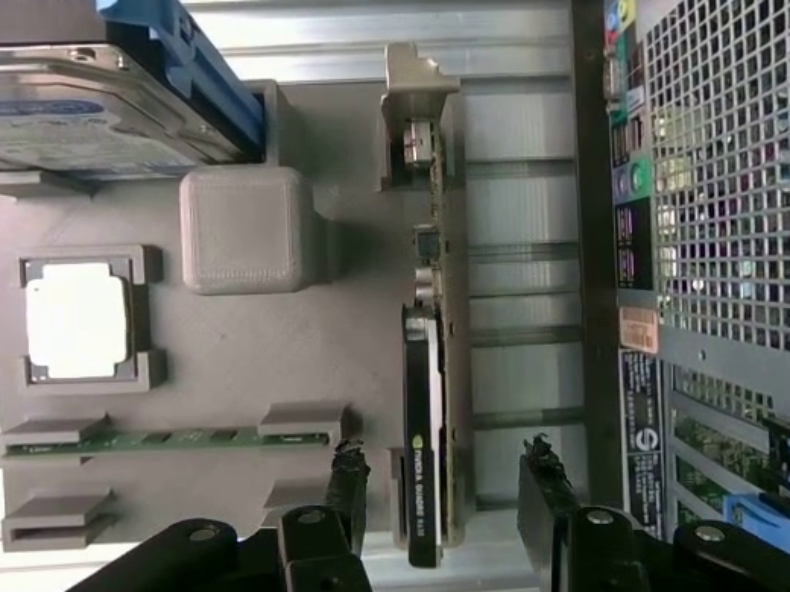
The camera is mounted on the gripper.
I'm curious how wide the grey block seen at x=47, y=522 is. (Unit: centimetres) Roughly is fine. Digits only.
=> 2
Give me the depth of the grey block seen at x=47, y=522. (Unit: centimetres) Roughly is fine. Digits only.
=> 25
